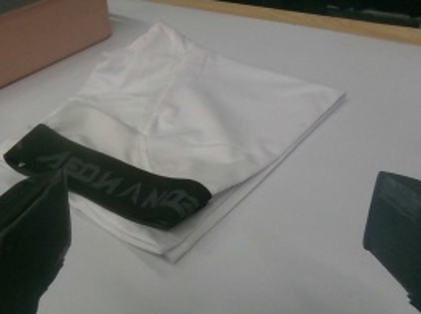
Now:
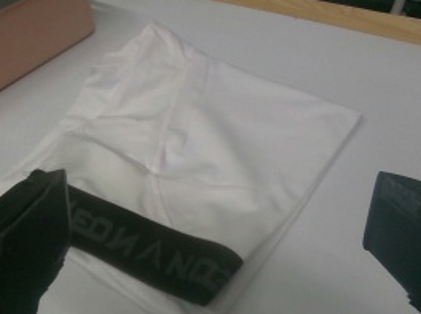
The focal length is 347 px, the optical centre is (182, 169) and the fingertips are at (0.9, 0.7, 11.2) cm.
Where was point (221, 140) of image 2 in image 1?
[209, 111]
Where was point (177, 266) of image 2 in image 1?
[152, 199]
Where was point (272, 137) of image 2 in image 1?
[257, 110]
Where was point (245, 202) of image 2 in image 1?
[223, 156]
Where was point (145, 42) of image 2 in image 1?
[151, 36]
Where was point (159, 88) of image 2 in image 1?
[159, 72]
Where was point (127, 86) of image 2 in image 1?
[131, 71]
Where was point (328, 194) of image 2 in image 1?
[304, 154]
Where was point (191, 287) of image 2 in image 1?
[161, 213]
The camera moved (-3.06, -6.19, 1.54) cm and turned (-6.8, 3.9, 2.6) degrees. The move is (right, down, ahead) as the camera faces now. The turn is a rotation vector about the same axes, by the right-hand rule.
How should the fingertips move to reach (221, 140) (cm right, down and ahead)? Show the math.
Match in image 1: (209, 111)
Lens distortion: small
Corrected for the turn = (209, 111) rotated by (6.8, -3.9, -2.6) degrees = (182, 67)
Shift in y = 67 - 140 = -73 px
Pixels from centre = 67 - 169 = -102 px
Depth = (focal length * move down - pixels from centre * move ahead) / shift = (347 * (-6.19) - (-102) * 1.54) / (-73) = (-2147.93 - (-157.08)) / (-73) = -1990.85 / (-73) = 27.3 cm
Right of the camera = (x - centre x) * depth / focal length = (221 - 182) * 27.3 / 347 = 3.1 cm
Down from the camera = (y - centre y) * depth / focal length = (140 - 169) * 27.3 / 347 = -2.3 cm
Offset = (right, down, depth) - fingertips = (3.1, -2.3, 27.3) - (0.9, 0.7, 11.2) = (2.2, -3.0, 16.1) cm
Between the fingers? no
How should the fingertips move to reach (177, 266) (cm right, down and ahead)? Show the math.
Match in image 1: (152, 199)
Lens distortion: small
Corrected for the turn = (152, 199) rotated by (6.8, -3.9, -2.6) degrees = (129, 160)
Shift in y = 160 - 266 = -106 px
Pixels from centre = 160 - 169 = -9 px
Depth = (focal length * move down - pixels from centre * move ahead) / shift = (347 * (-6.19) - (-9) * 1.54) / (-106) = (-2147.93 - (-13.86)) / (-106) = -2134.07 / (-106) = 20.1 cm
Right of the camera = (x - centre x) * depth / focal length = (177 - 182) * 20.1 / 347 = -0.3 cm
Down from the camera = (y - centre y) * depth / focal length = (266 - 169) * 20.1 / 347 = 5.6 cm
Offset = (right, down, depth) - fingertips = (-0.3, 5.6, 20.1) - (0.9, 0.7, 11.2) = (-1.2, 4.9, 8.9) cm
Between the fingers? no
